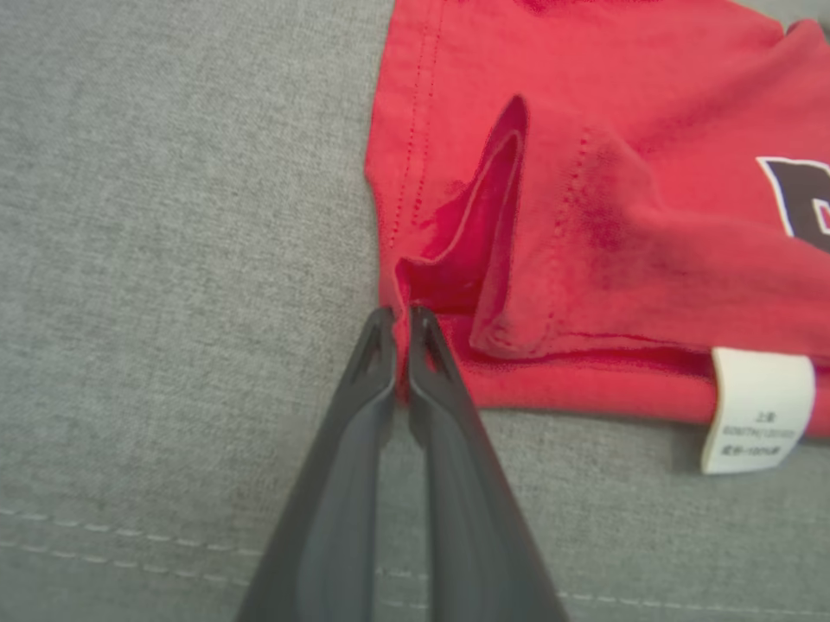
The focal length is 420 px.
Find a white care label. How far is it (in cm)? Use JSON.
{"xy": [755, 409], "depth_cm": 9.8}
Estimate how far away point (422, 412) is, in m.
0.074
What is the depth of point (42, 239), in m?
0.094
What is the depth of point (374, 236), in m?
0.110
